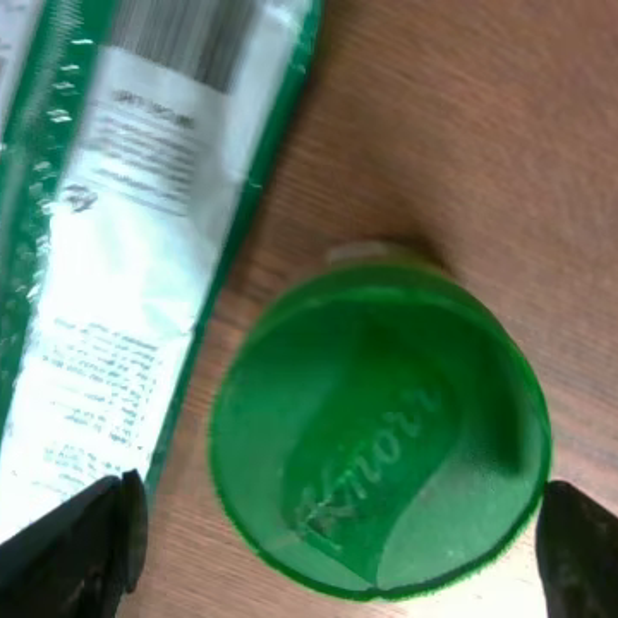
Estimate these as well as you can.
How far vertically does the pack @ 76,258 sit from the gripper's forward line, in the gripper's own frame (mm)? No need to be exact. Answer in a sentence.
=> In the end effector frame, the vertical misalignment between the approach axis and the pack @ 76,258 is 15 millimetres up.
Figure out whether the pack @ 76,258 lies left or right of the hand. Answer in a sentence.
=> To line up with the pack @ 76,258, the gripper must shift left.
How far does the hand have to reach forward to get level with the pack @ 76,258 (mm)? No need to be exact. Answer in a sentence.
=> The along-axis distance from the fingertips to the pack @ 76,258 works out to 86 millimetres.
